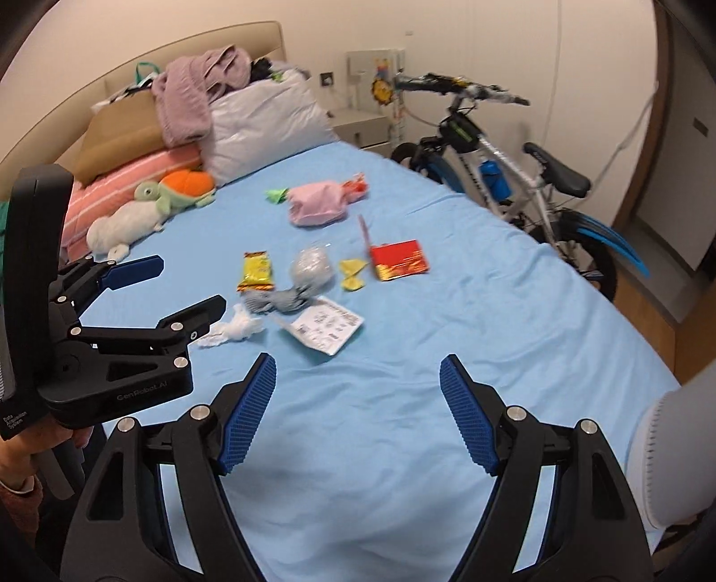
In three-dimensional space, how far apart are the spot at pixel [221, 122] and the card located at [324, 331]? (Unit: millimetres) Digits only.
730
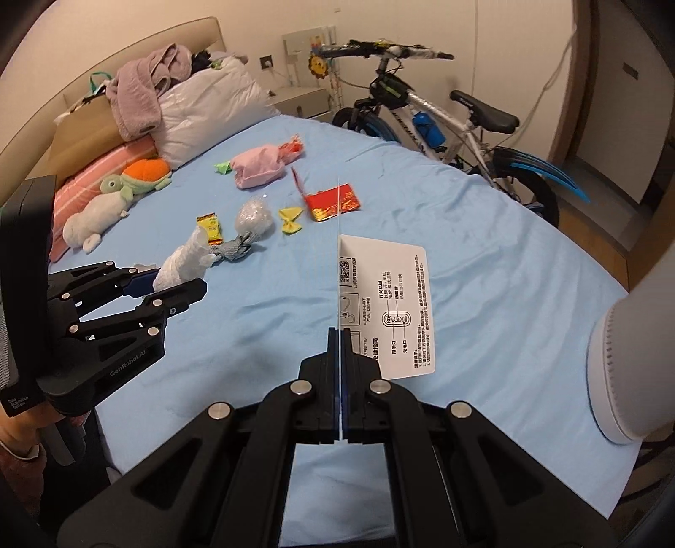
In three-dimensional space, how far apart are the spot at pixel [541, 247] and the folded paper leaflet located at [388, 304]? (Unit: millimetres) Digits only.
425
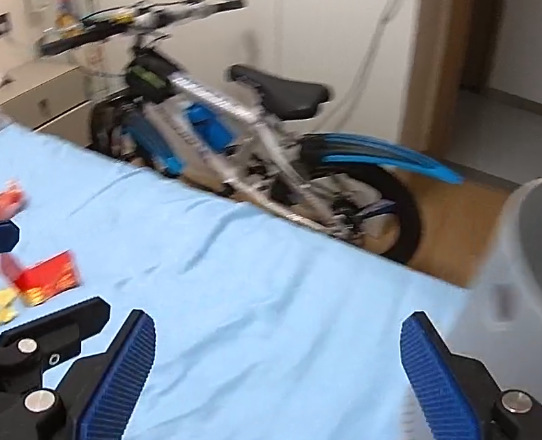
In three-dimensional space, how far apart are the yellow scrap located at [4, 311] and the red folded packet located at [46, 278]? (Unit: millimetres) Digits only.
89
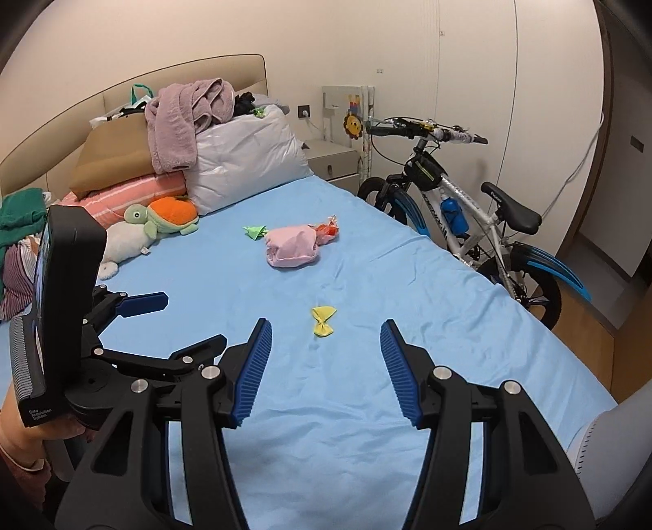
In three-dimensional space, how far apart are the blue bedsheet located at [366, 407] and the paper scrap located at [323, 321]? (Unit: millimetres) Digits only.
182
